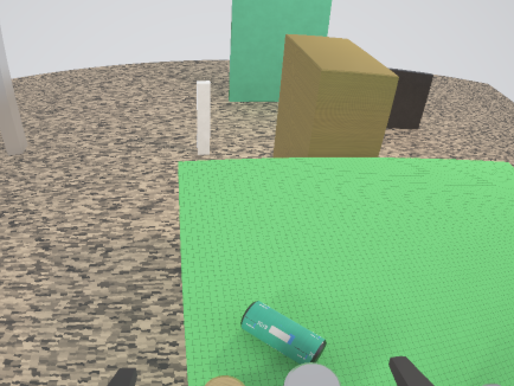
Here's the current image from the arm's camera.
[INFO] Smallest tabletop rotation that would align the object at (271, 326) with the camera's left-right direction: 34 degrees
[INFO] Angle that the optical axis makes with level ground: 37 degrees
